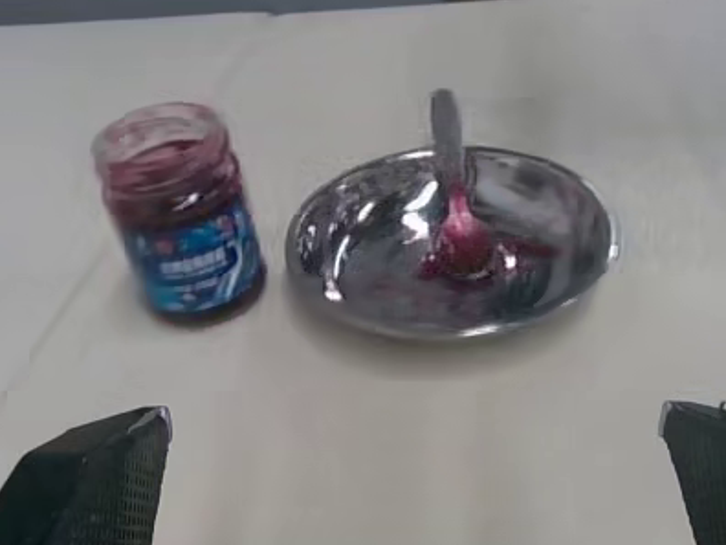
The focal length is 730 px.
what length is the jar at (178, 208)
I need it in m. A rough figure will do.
0.09m
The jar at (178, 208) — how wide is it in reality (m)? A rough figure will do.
0.05m
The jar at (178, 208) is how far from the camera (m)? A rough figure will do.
0.28m
